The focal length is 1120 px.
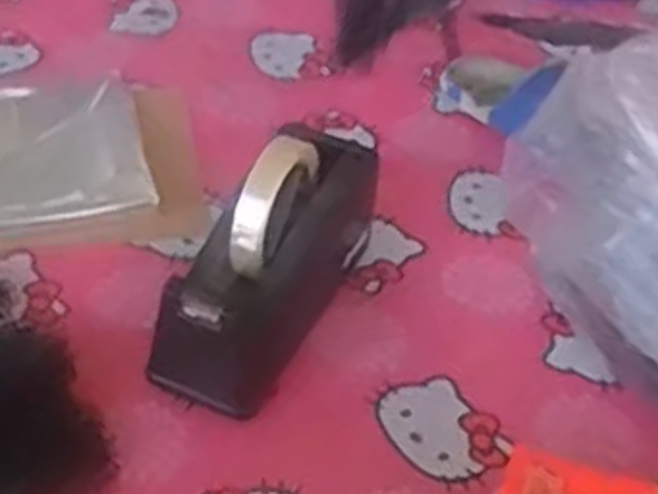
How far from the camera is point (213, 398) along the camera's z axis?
720mm

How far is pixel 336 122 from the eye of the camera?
3.279 ft

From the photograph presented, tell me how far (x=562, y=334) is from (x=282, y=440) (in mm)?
228

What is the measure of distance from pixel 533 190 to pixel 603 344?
11.6cm

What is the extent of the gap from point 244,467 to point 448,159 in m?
0.38

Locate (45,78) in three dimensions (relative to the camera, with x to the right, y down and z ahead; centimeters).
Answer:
(-25.9, -15.4, 101.2)

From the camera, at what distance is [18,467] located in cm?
67.2

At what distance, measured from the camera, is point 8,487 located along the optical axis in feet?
2.17

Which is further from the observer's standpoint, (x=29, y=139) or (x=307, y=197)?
(x=29, y=139)

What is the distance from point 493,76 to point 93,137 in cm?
36.6

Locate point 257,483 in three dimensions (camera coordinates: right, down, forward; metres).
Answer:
(-0.044, 0.147, 0.688)

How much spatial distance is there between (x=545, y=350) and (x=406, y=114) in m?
0.30

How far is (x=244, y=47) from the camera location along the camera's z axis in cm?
107.8

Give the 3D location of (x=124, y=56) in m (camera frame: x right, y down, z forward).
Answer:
(-0.194, -0.180, 1.053)

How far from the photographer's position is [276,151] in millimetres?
728

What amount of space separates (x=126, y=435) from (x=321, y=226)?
0.19 meters

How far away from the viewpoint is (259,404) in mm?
728

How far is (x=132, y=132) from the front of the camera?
955 millimetres

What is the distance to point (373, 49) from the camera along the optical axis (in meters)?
1.09

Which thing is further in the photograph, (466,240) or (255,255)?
(466,240)

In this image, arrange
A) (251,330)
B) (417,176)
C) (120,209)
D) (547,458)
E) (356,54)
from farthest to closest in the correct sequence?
1. (356,54)
2. (417,176)
3. (120,209)
4. (251,330)
5. (547,458)

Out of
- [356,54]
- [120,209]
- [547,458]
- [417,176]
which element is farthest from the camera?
[356,54]
